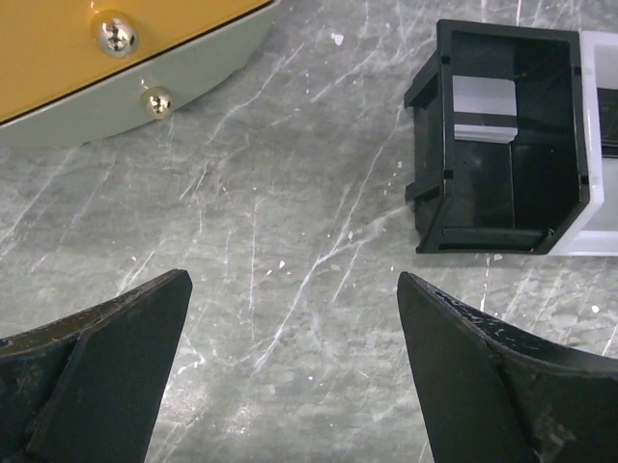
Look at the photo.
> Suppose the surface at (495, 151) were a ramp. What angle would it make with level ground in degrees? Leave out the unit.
1
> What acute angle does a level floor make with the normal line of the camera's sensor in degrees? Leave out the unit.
81
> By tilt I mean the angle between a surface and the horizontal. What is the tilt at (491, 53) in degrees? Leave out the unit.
87
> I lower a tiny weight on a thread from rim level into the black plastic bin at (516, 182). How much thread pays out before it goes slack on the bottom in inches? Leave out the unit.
3
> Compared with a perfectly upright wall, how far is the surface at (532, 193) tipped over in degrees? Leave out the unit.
3
